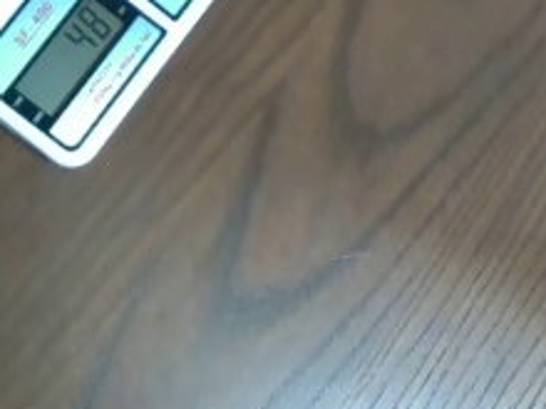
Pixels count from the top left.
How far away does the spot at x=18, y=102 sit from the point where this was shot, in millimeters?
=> 323
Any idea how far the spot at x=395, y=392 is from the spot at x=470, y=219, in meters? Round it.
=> 0.08
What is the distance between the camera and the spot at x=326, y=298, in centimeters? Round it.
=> 37
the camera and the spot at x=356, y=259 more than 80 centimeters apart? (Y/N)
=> N
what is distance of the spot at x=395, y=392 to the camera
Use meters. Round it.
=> 0.37
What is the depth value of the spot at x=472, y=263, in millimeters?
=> 387
